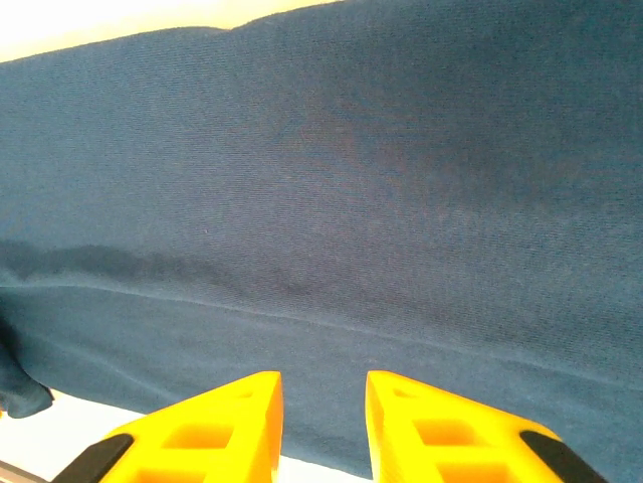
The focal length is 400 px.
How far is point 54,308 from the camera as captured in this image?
241 mm

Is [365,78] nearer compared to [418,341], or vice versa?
[365,78]

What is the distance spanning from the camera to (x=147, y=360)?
0.226 m

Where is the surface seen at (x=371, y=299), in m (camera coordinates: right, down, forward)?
(0.021, 0.022, 0.153)

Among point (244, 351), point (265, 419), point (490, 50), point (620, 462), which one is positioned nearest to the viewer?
point (265, 419)

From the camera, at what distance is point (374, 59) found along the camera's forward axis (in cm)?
11.9

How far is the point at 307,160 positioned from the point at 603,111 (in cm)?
8.7

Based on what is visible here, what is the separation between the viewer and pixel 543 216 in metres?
0.119

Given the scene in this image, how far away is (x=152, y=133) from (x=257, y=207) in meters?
0.054

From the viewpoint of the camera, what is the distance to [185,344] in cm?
20.7

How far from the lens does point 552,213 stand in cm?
11.7

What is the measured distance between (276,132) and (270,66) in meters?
0.021

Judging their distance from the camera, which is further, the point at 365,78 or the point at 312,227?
the point at 312,227

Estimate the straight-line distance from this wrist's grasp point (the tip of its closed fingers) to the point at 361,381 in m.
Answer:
0.085

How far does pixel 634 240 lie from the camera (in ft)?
0.367

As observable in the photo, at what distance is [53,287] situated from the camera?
23.2 centimetres

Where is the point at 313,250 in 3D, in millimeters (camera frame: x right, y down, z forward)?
(-1, 3, 154)

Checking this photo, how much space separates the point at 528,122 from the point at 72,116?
0.181 metres

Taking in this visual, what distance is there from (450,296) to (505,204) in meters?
0.038

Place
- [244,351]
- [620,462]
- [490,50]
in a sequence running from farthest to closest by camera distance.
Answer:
[244,351]
[620,462]
[490,50]

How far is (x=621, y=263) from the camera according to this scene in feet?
0.379

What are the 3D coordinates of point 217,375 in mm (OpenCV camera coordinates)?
(-52, 70, 207)

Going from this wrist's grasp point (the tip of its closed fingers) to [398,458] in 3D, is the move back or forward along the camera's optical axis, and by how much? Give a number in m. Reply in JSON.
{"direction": "back", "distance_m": 0.034}

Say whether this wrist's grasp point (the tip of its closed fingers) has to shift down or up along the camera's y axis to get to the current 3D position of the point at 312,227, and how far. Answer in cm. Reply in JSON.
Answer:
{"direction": "up", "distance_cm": 4.1}

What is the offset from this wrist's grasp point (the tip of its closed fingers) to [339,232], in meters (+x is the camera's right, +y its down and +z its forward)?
(0.007, -0.039, 0.054)

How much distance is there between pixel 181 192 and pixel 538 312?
14.3 cm

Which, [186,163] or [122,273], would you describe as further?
[122,273]
